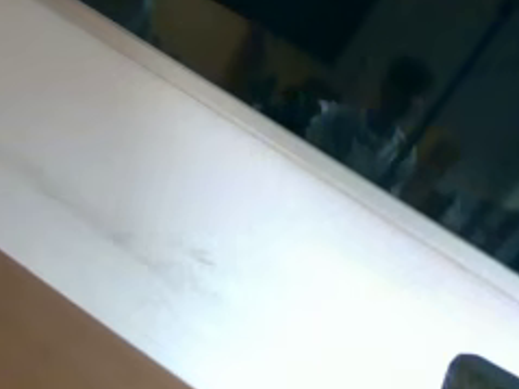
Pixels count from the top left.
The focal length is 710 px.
Straight-line distance, point [422, 214] to the white wall located at [290, 286]: 0.220 m.
The actual distance between point [144, 157] and point [480, 102] is close to 0.483 m.
The white wall located at [290, 286] lies at roughly 1.032 m from the camera.
The actual distance between point [29, 77] and point [500, 189] is close to 0.695 m.
